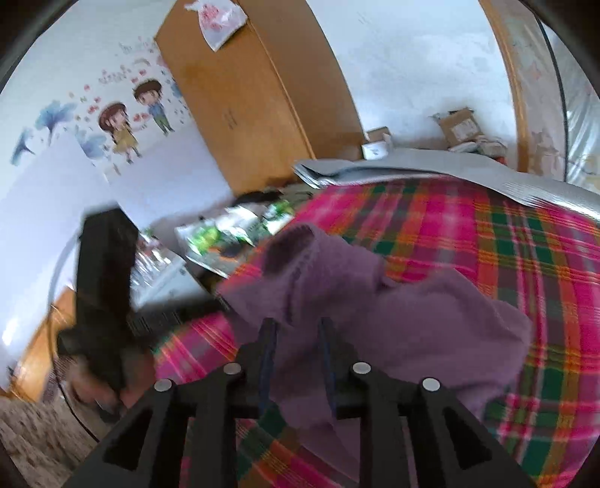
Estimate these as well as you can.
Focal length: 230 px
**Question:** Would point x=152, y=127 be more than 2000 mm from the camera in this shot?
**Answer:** no

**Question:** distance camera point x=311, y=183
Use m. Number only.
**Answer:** 0.633

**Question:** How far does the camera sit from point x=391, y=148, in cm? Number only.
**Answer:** 113.2

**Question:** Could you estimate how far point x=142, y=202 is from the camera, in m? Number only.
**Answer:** 1.154

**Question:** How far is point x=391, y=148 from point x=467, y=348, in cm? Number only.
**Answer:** 130.4

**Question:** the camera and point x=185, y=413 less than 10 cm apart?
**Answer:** yes

